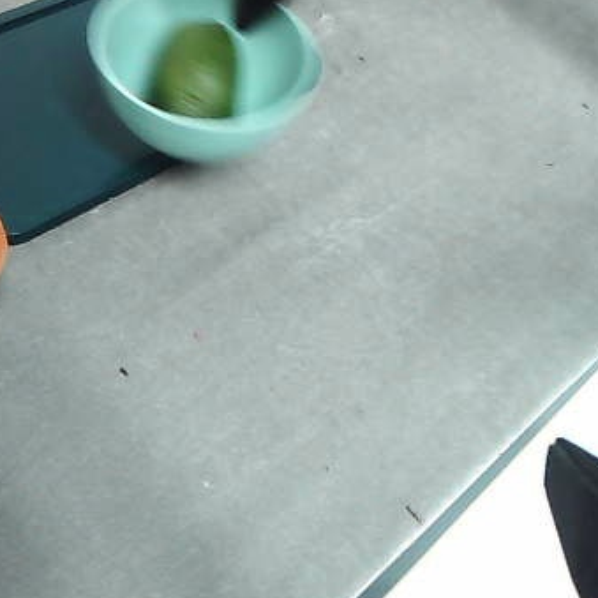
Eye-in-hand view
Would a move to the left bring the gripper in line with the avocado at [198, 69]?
Yes
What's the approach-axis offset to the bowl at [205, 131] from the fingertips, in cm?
Approx. 34 centimeters
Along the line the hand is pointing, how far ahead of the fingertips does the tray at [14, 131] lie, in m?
Approx. 0.38 meters
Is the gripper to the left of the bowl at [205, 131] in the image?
No
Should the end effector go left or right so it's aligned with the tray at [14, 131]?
Left
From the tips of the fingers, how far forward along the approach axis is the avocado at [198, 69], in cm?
Approx. 38 centimeters
